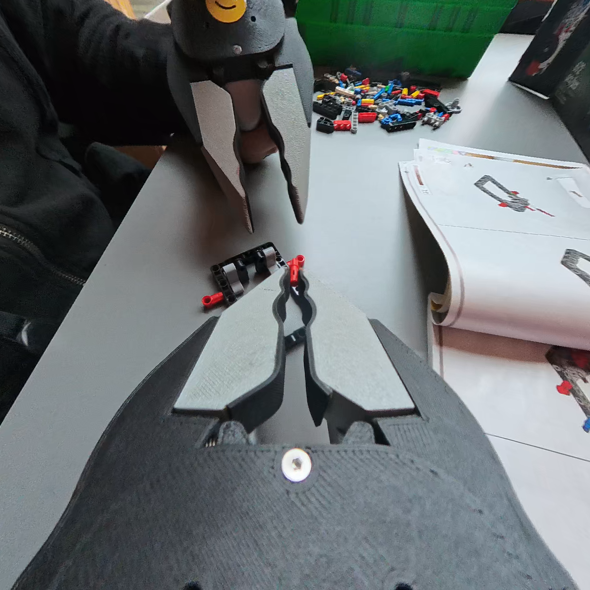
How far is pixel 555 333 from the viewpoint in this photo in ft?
0.502

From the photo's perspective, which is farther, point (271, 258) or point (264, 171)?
point (264, 171)

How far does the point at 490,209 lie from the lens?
0.742 feet

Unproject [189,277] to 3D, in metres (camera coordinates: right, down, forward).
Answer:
(-0.085, -0.014, 0.201)

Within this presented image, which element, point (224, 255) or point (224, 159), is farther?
point (224, 255)

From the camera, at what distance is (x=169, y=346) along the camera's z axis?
0.172m

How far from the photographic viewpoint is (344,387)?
0.070 metres

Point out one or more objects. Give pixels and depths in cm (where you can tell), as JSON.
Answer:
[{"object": "green bin", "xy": [399, 38], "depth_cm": 36.2}, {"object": "pin", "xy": [293, 277]}, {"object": "dark box", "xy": [558, 48], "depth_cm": 33.7}]

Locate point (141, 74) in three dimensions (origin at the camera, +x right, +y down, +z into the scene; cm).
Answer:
(-16.2, -23.2, 26.1)

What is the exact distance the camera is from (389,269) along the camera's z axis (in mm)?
209

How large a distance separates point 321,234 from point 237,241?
76mm

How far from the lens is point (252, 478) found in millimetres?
48

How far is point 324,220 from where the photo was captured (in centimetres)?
23.5

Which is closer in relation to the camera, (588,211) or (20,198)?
(20,198)

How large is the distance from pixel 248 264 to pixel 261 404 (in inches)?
6.00

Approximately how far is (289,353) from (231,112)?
16.9 centimetres

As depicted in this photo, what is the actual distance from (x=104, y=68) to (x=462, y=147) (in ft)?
1.340

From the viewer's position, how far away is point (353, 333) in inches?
3.50
